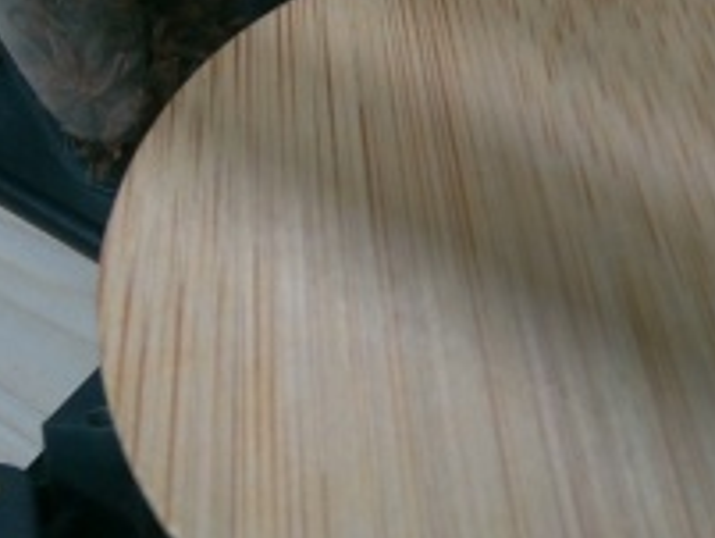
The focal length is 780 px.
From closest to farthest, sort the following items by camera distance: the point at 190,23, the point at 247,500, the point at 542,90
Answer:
the point at 247,500, the point at 542,90, the point at 190,23

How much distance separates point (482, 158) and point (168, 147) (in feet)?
0.105

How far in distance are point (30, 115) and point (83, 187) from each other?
0.118 feet

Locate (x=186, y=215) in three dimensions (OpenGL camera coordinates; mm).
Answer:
(-16, 5, -76)

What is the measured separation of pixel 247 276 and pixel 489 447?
1.06 inches

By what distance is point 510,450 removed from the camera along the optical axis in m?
0.061

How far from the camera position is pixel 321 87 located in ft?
0.276

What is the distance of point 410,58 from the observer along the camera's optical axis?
0.086 metres

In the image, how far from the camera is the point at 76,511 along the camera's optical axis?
3.22 inches

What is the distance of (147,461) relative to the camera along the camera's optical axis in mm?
64

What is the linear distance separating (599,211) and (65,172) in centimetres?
18.5

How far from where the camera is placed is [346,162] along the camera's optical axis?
0.257 ft

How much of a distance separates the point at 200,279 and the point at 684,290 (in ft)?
0.144

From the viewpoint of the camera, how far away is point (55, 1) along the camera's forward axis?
6.76 inches

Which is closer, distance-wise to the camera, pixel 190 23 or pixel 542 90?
pixel 542 90

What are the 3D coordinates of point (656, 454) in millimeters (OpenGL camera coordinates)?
(24, -15, -60)

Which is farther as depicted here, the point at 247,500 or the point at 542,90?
the point at 542,90

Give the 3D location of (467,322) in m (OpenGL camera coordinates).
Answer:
(0.010, -0.005, -0.067)

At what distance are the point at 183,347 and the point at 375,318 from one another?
0.017 m

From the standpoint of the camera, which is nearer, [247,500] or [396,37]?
[247,500]

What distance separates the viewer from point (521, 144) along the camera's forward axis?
0.078 m

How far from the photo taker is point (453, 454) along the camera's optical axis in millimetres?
61

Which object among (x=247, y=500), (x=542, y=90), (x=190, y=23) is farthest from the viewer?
(x=190, y=23)
